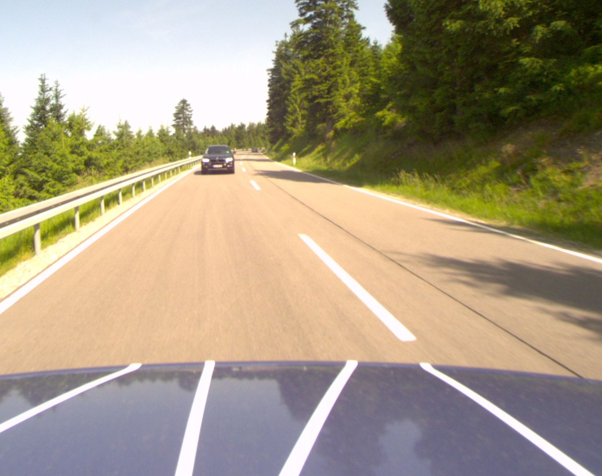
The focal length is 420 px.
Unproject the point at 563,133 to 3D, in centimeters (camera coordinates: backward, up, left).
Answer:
(-1309, 302, -703)

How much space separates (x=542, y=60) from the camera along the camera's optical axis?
1394cm

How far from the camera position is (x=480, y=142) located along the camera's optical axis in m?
16.3

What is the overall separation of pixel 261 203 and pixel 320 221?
10.4 ft

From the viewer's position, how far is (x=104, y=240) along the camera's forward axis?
23.9 ft

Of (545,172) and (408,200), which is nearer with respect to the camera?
(545,172)

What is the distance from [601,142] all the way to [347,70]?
132 feet

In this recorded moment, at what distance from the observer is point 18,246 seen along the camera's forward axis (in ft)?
19.1

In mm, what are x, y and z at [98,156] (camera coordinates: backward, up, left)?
(-23979, 4803, 12711)

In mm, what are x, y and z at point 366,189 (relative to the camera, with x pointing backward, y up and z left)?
(-17051, 1946, -2339)

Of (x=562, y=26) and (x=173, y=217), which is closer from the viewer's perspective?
(x=173, y=217)

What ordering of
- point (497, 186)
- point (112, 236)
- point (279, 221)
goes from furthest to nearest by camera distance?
point (497, 186) → point (279, 221) → point (112, 236)

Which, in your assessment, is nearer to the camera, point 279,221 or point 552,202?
point 279,221

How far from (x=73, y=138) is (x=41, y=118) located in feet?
20.7

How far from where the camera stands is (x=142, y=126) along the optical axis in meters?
69.8

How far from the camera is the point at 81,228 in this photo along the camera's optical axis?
28.3ft

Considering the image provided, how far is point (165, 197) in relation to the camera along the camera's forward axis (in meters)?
13.6

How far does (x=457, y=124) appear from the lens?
17496mm

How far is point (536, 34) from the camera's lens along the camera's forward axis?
15060 mm

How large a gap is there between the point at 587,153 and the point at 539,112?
3244 millimetres

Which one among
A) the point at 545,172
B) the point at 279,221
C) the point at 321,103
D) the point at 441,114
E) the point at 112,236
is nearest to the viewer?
the point at 112,236

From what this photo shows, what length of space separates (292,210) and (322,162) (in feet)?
70.4

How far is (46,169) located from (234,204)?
21.0 metres
